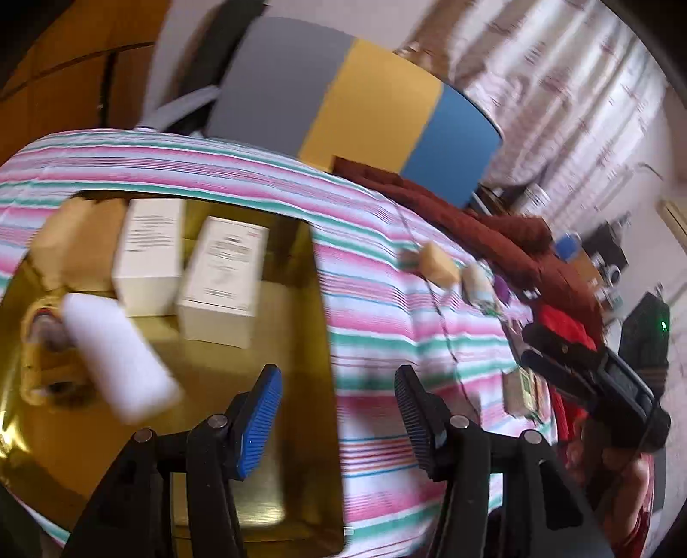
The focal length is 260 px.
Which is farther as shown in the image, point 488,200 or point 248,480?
point 488,200

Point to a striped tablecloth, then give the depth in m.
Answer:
[378,301], 0.295 m

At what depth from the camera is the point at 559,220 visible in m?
1.220

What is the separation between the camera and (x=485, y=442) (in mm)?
63

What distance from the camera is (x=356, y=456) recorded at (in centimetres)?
18.1

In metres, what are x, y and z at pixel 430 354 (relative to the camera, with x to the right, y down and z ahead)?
(0.105, 0.063, 0.285)

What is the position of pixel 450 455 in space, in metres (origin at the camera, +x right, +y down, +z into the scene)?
(0.034, 0.048, 0.066)

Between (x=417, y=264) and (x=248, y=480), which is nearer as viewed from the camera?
(x=248, y=480)

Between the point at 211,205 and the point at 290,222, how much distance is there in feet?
0.258

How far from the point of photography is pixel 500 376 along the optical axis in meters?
0.320

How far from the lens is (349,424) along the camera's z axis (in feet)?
0.645

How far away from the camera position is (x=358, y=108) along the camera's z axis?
735 mm

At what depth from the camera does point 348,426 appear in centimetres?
19.6

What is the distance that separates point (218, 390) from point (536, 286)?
657 mm

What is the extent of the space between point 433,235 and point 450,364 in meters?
0.281

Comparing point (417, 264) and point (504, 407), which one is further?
point (417, 264)

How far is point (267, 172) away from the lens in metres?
0.362

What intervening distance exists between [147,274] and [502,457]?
21.0 cm
